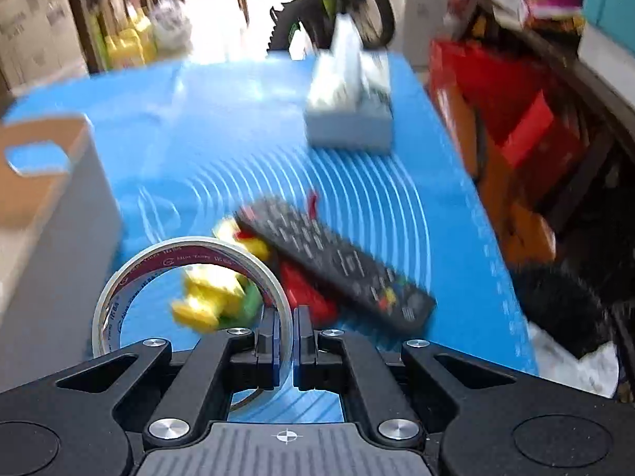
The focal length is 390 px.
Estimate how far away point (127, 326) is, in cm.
28.2
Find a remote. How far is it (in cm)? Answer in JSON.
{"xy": [336, 265], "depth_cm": 27.4}
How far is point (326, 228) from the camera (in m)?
0.303
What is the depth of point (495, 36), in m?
1.006
